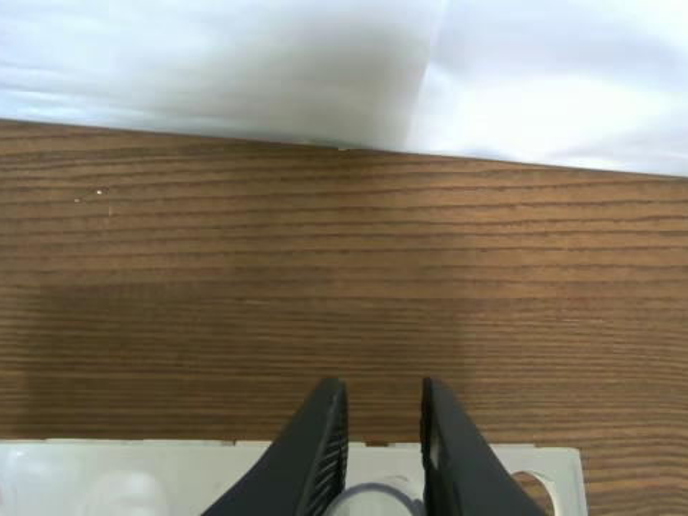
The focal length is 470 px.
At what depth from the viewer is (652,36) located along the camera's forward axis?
7.09 inches

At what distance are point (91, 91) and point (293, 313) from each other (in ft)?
0.475

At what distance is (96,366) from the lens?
20.6 centimetres

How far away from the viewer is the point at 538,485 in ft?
0.625

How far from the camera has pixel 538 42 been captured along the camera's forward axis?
7.40 inches

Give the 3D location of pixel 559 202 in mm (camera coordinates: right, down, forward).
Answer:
(116, -30, 243)

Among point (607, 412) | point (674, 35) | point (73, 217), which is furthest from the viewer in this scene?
point (73, 217)

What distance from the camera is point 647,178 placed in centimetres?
25.1

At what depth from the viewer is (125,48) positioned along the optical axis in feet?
0.693

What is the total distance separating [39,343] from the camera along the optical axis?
21.0 cm

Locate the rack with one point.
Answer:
(83,480)

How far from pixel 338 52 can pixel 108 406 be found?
17.7cm

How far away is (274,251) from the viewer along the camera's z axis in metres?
0.226

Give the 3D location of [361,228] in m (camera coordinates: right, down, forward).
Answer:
(0.009, -0.014, 0.233)

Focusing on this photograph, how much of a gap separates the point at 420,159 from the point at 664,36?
119mm

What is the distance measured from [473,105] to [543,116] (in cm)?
3.7

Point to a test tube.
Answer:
(383, 498)

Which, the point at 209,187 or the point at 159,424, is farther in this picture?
the point at 209,187

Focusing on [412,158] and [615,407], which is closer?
[615,407]
